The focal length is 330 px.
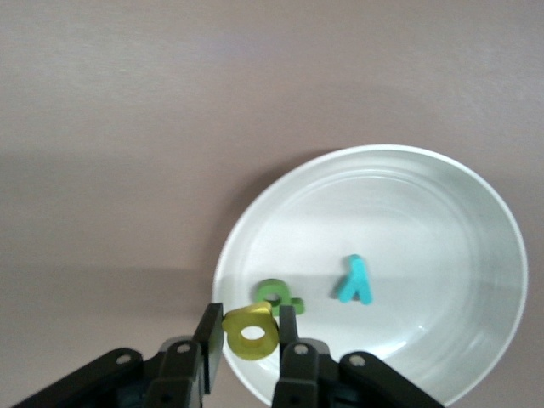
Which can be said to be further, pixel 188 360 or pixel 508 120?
pixel 508 120

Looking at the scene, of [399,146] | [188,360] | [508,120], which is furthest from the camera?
[508,120]

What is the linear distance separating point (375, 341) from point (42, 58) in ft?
0.93

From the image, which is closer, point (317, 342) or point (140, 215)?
point (317, 342)

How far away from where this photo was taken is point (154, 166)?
207 millimetres

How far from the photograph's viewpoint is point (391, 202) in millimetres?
212

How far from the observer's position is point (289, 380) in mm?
96

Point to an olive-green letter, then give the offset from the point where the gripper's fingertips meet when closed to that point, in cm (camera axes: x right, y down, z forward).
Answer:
(280, 296), offset (1.5, 0.1, 5.8)

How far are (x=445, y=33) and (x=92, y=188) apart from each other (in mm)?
238

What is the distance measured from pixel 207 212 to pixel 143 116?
0.07 metres

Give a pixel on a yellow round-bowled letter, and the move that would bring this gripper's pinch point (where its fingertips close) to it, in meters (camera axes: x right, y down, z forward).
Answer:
(248, 332), offset (-0.002, 0.005, 0.002)

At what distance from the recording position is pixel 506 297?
21.4cm

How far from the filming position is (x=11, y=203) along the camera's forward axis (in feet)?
0.69

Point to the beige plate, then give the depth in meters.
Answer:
(425, 213), 0.214 meters

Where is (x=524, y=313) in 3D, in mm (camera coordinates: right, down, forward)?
(184, 80, 240)

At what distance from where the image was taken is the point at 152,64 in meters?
0.19

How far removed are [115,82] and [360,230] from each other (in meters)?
0.18

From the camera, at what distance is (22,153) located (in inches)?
7.96

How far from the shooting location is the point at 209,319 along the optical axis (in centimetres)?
14.3

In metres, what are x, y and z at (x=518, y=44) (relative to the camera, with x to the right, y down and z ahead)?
(0.149, -0.098, 0.199)
